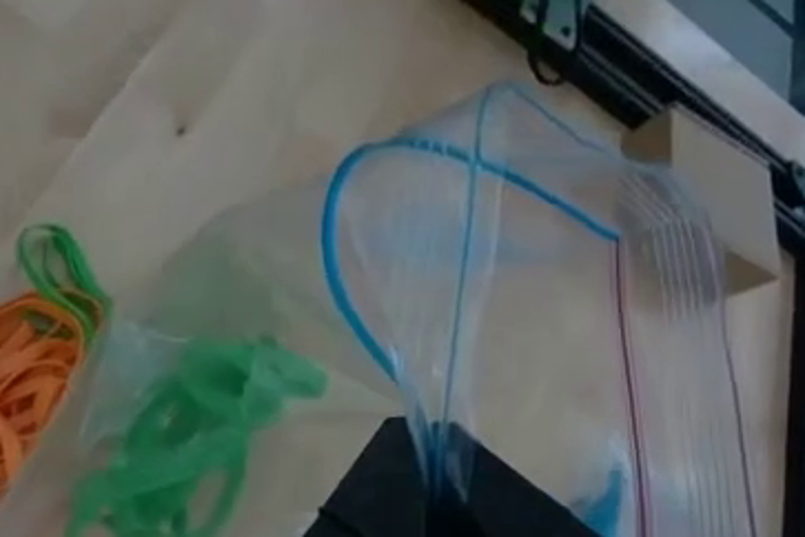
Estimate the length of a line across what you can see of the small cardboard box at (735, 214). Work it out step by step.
Physical span ≈ 14.1 cm
Endpoints: (662, 114), (778, 271)
Span in pixels = √((778 - 662)² + (271 - 114)²) = 195 px
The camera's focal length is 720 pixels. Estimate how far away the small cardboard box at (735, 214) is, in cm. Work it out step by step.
Depth = focal length × physical span / span in pixels = 720 × 14.1 / 195 = 52.1 cm
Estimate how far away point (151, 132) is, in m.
0.38
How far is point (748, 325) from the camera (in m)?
0.57
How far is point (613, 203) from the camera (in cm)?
54.0
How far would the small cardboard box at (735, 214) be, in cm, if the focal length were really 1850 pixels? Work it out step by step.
Depth = focal length × physical span / span in pixels = 1850 × 14.1 / 195 = 133.8 cm
